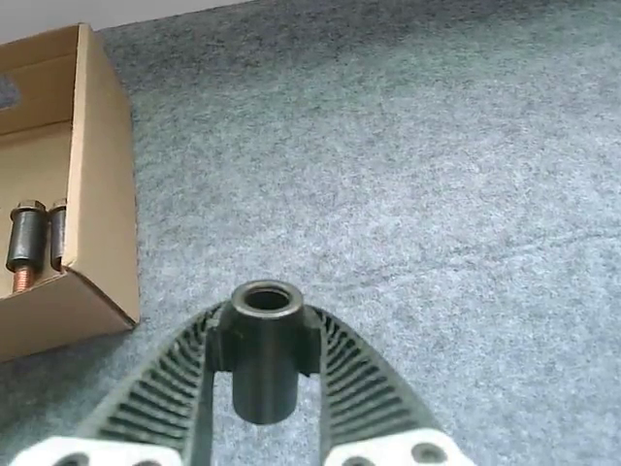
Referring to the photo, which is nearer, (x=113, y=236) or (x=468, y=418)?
(x=468, y=418)

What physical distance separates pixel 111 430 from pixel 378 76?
30.0 cm

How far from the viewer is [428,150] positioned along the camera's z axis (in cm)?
28.0

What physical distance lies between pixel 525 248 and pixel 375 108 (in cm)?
13.6

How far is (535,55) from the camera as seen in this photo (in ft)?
1.047

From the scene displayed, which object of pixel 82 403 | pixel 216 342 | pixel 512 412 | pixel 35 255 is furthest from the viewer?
pixel 35 255

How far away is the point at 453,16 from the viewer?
1.167 ft

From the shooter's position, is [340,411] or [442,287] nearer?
[340,411]

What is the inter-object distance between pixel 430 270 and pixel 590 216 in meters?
0.094

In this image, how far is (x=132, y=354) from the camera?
0.223 m

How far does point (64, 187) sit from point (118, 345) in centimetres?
12.4

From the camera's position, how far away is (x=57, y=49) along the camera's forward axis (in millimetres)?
291

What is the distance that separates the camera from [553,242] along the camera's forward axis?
235 mm

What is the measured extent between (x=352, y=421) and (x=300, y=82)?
0.286m

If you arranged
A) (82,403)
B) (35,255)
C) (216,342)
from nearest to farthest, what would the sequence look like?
(216,342) < (82,403) < (35,255)

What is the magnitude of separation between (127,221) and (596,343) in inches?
9.82

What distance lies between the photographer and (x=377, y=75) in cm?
32.5

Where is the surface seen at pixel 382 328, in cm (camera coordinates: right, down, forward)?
(3.9, 5.1, 21.9)

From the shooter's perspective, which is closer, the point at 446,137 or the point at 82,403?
the point at 82,403

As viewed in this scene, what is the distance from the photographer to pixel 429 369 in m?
0.205

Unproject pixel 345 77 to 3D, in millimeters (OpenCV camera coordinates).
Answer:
(32, -110, 328)

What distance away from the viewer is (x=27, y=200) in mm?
265

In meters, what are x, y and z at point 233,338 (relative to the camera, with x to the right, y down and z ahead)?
(-0.018, 0.028, 0.111)
